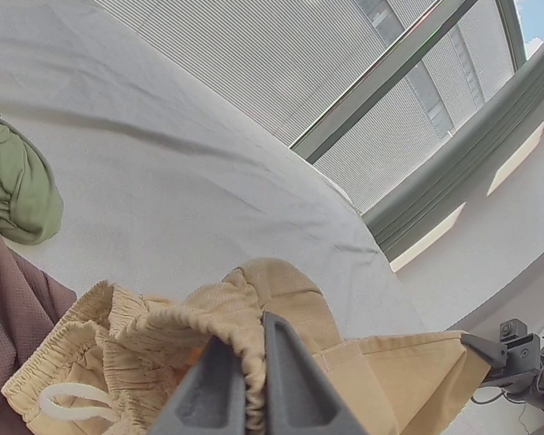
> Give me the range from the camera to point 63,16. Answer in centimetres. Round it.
It's about 50 centimetres away.
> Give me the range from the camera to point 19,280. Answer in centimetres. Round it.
It's about 18 centimetres away.
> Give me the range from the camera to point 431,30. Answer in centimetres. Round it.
It's about 117 centimetres away.
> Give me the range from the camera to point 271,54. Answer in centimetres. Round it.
It's about 118 centimetres away.
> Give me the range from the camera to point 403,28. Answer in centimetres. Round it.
It's about 125 centimetres away.
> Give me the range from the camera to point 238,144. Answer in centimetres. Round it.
It's about 85 centimetres away.
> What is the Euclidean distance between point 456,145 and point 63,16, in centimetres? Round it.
roughly 210 centimetres
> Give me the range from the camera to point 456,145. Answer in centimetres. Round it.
166 centimetres from the camera.
